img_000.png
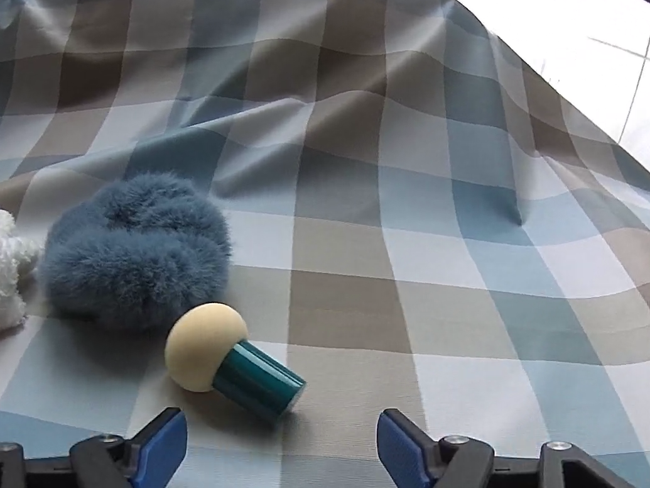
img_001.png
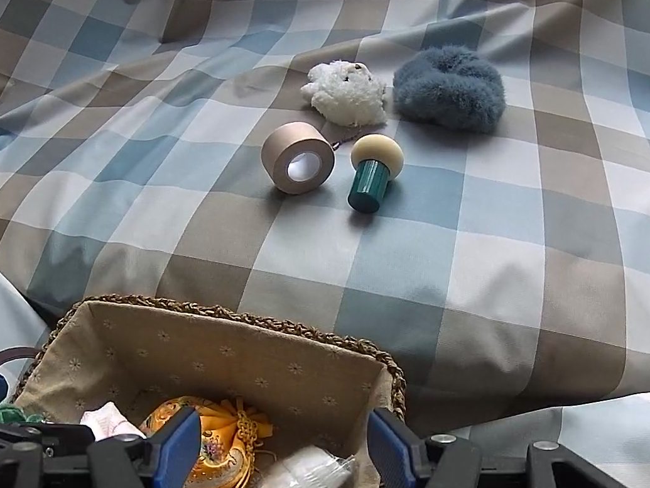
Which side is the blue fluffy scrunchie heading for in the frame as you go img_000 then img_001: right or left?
Right.
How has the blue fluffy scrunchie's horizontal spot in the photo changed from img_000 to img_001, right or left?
Right.
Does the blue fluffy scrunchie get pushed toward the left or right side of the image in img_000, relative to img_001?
Left.
